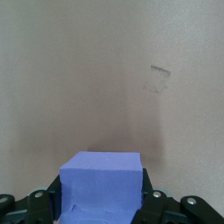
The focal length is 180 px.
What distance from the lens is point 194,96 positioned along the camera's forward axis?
172 millimetres

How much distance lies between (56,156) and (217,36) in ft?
0.65

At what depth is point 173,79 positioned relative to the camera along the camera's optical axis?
0.579ft

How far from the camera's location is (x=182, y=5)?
0.582 ft

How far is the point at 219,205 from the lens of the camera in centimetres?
16.3

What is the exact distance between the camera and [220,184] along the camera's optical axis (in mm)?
164

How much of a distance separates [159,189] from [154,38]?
146 mm

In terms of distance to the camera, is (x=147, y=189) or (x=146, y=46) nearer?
(x=147, y=189)

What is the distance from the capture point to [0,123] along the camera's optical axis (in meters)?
0.21

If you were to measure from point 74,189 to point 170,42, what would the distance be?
0.512ft

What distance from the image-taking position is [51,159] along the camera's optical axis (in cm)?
19.8

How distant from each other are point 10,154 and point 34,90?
0.253ft

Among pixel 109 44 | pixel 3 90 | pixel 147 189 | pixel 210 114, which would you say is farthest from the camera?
pixel 3 90

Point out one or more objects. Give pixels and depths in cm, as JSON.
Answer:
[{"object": "matte purple cube", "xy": [100, 189], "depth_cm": 12.5}]

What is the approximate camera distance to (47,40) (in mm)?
204

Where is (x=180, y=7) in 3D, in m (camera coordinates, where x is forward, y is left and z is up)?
(0.178, -0.067, 0.102)

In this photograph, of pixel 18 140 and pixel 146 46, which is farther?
pixel 18 140

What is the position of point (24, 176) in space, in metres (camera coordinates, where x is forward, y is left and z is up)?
(0.203, 0.097, -0.071)
